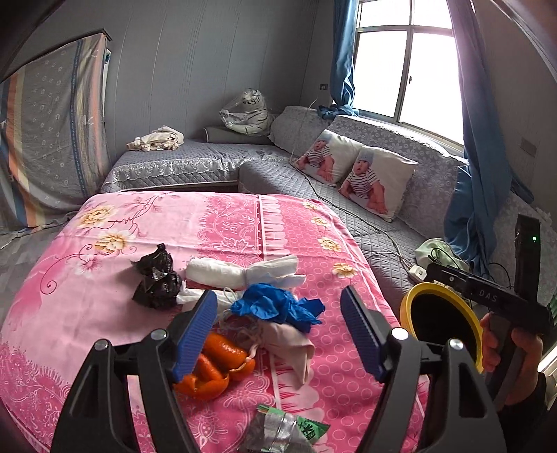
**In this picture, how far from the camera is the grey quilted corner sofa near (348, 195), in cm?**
115.1 cm

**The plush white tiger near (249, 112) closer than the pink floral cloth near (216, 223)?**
no

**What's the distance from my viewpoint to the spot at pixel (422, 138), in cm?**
102.6 cm

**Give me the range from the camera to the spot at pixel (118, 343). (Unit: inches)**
7.6 in

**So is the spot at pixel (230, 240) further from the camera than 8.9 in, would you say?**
yes

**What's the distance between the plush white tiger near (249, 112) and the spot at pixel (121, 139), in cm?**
139.5 cm

